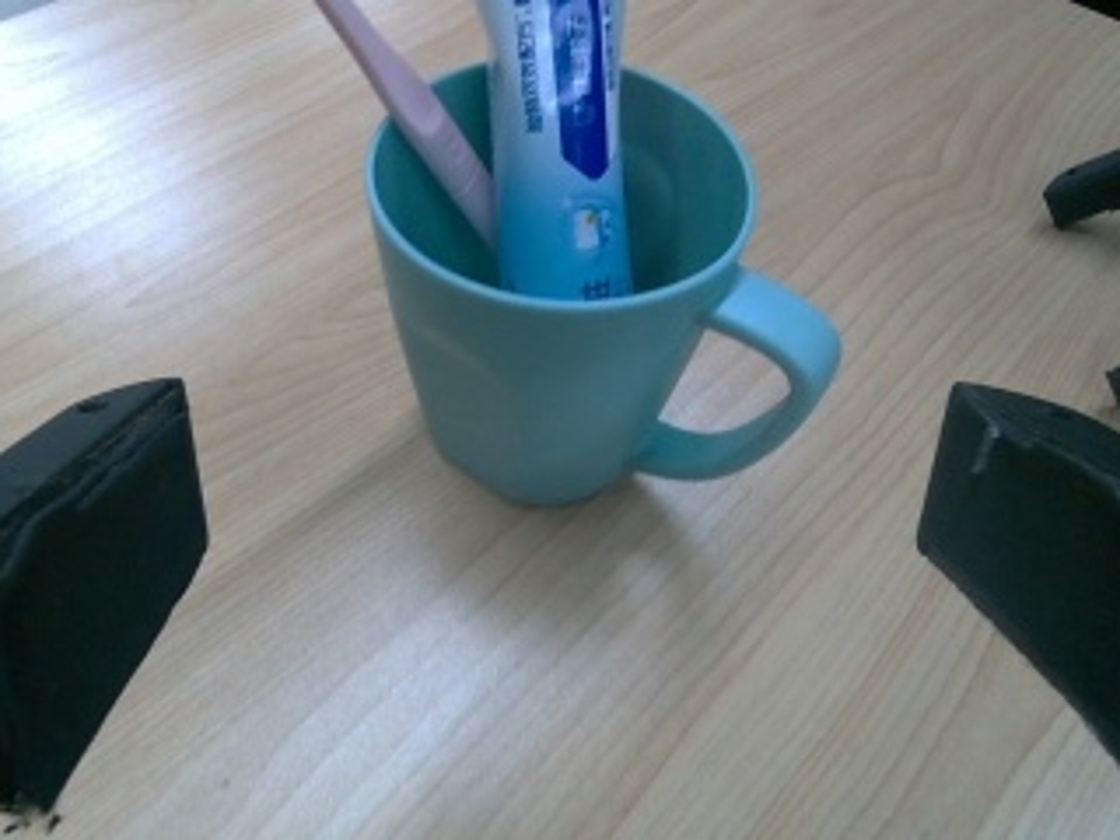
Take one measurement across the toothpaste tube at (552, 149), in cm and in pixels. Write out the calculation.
Physical span: about 2.8 cm
Edges: (496, 152), (619, 147)
Span in the image = sqrt((619 - 496)^2 + (152 - 147)^2) = 123 px
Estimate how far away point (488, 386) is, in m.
0.181
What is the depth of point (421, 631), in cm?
21.3
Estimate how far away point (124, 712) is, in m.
0.199
